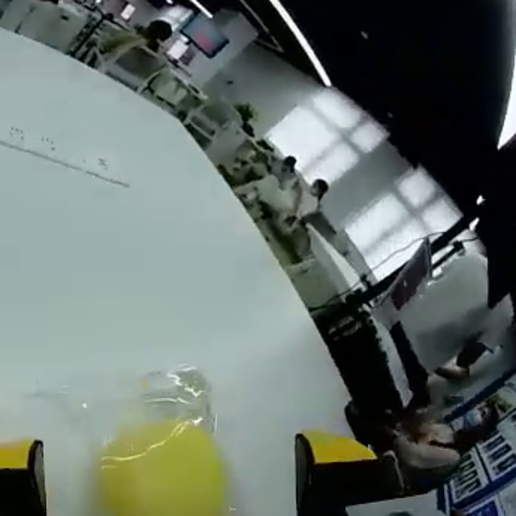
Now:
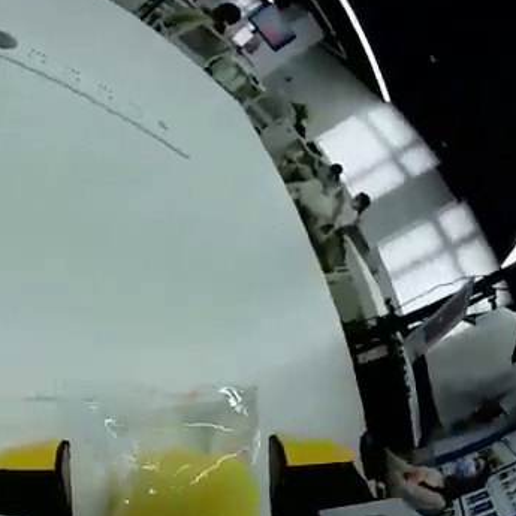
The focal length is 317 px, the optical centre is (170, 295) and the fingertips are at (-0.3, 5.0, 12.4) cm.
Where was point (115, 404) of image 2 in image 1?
[95, 397]
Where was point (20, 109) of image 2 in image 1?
out of view
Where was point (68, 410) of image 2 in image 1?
[58, 404]
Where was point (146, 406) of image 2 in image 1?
[126, 396]
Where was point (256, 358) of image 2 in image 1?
[229, 348]
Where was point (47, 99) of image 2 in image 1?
out of view
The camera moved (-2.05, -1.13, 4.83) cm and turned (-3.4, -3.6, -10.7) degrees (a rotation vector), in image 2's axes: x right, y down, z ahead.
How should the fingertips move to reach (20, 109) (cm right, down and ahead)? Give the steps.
Match in image 1: out of view, so can't triangulate
Estimated depth ≈ 18.1 cm
Right of the camera ≈ -10.8 cm
Down from the camera ≈ -13.4 cm
Offset = (right, down, depth) − fingertips = (-10.8, -13.4, 18.1) − (-0.3, 5.0, 12.4) = (-10.5, -18.4, 5.7) cm
If I closed now, would that point be between the fingertips? no
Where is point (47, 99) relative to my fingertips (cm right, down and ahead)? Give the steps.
Match in image 1: out of view, so can't triangulate
Estimated depth ≈ 20.7 cm
Right of the camera ≈ -10.0 cm
Down from the camera ≈ -15.9 cm
Offset = (right, down, depth) − fingertips = (-10.0, -15.9, 20.7) − (-0.3, 5.0, 12.4) = (-9.7, -20.9, 8.3) cm
If I closed now, would that point be between the fingertips? no
